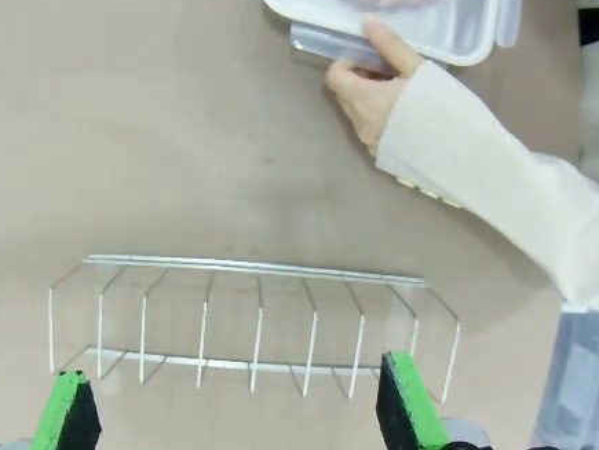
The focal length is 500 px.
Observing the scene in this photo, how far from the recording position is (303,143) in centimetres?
42.2

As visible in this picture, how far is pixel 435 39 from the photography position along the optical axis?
42.3 cm

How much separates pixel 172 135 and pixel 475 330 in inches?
12.78

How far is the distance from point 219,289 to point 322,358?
0.110 m

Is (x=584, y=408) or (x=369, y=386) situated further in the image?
(x=584, y=408)

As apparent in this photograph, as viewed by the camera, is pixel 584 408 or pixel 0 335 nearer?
pixel 0 335

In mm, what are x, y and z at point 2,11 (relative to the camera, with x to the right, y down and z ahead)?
(-279, -213, 391)

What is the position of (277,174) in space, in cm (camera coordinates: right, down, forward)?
(-1.8, -4.3, 42.2)

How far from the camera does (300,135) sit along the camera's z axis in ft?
1.384

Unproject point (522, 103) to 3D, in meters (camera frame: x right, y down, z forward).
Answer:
(0.212, -0.116, 0.434)

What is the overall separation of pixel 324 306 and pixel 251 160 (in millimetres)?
140

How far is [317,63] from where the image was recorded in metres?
0.420

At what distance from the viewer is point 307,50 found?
0.402 metres

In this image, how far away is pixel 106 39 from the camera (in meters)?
0.405

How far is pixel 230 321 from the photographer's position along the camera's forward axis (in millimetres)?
424

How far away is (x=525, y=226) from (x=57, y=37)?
16.66 inches

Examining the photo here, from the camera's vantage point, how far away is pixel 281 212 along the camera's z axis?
42.4cm

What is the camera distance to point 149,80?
411mm

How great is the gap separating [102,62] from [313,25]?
0.613 ft

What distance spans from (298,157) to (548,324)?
11.49 inches
